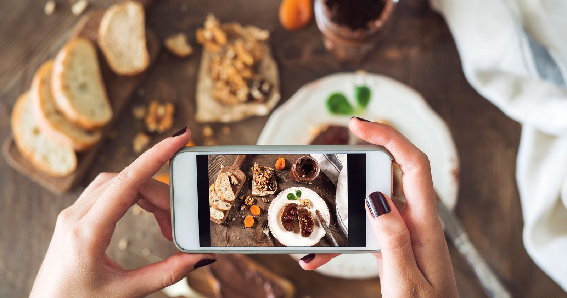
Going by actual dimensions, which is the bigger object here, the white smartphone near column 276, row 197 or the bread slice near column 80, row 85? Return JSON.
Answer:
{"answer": "white smartphone"}
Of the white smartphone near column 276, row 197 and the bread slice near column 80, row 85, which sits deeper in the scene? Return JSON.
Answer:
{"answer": "bread slice"}
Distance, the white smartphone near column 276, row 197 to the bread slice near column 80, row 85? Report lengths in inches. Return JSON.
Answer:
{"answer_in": 11.0}
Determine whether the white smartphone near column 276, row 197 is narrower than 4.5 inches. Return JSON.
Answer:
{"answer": true}
